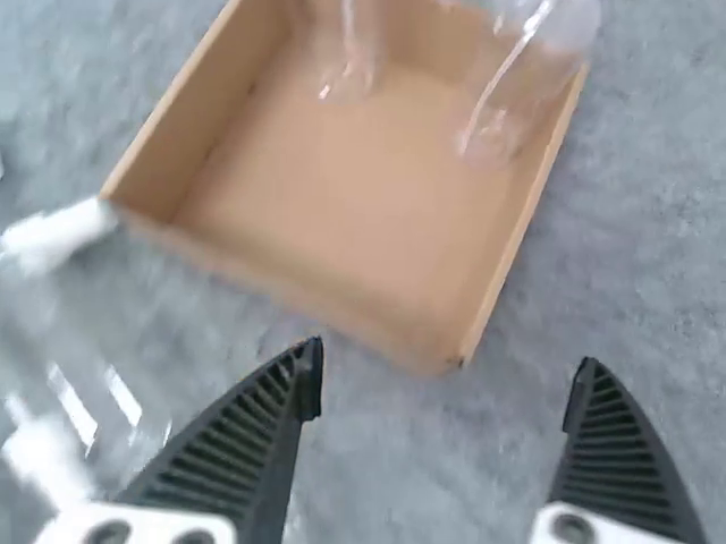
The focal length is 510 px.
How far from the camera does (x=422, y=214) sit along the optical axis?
0.28 m

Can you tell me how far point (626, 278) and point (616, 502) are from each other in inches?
8.19

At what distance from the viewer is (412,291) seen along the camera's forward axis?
0.873 ft

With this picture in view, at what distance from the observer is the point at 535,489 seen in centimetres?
23.4

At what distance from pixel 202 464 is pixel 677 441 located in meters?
0.24

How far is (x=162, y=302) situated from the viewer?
0.828 ft

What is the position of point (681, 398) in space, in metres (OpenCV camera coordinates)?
(0.154, 0.062, 0.246)

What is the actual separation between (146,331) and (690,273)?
273mm

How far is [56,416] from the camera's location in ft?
0.78

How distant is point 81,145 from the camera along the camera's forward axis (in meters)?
0.28

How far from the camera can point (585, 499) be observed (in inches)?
3.20

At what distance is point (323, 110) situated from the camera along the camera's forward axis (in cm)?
28.9

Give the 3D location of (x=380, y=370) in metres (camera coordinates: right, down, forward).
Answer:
(0.011, 0.048, 0.243)

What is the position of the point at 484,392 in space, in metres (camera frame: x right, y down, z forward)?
(0.060, 0.059, 0.243)

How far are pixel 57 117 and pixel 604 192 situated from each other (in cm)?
29.6

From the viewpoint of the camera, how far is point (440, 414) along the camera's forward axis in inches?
9.42

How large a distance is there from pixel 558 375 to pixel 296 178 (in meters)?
0.17

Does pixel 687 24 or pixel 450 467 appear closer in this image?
pixel 450 467

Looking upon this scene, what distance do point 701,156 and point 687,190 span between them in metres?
0.03
